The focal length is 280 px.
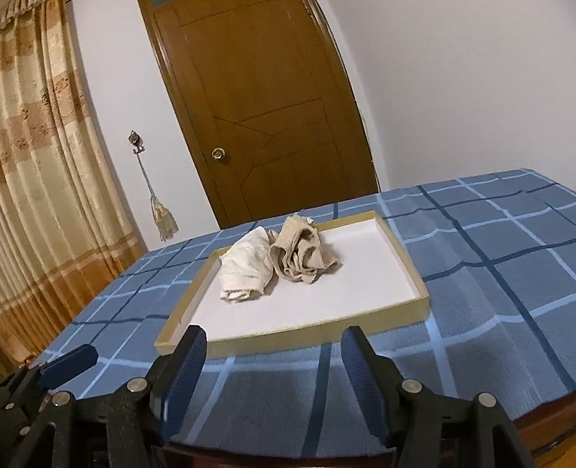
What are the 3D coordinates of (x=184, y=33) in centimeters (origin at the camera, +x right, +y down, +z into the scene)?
(-51.4, -107.6, 109.5)

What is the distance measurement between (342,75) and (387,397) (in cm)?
154.6

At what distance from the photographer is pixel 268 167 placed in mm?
1388

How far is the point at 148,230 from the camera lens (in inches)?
54.04

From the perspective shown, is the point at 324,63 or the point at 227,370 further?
the point at 324,63

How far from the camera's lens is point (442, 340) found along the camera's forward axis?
0.20 meters

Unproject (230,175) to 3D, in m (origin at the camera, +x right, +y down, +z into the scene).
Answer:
(-0.291, -0.301, 1.371)

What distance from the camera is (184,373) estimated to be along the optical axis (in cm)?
8.1

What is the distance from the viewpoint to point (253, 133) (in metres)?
1.32

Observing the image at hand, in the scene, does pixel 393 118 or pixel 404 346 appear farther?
pixel 393 118

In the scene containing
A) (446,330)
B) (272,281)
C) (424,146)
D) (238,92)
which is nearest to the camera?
(446,330)

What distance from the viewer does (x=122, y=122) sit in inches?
46.49

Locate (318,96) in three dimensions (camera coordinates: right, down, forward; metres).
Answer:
(0.164, -0.724, 1.312)

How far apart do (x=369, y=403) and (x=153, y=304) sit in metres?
0.46

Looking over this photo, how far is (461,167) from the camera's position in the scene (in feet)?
2.71

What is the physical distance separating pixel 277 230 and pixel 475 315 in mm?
452

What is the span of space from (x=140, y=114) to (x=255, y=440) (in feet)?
4.88

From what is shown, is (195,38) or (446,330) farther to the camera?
(195,38)

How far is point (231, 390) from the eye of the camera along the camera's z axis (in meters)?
0.22

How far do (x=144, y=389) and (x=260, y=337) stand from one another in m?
0.20

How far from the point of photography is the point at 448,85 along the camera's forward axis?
0.71 metres

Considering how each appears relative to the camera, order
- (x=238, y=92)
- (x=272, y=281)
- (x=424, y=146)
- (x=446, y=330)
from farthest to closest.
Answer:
1. (x=238, y=92)
2. (x=424, y=146)
3. (x=272, y=281)
4. (x=446, y=330)

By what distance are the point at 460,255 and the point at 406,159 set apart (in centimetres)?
103.6
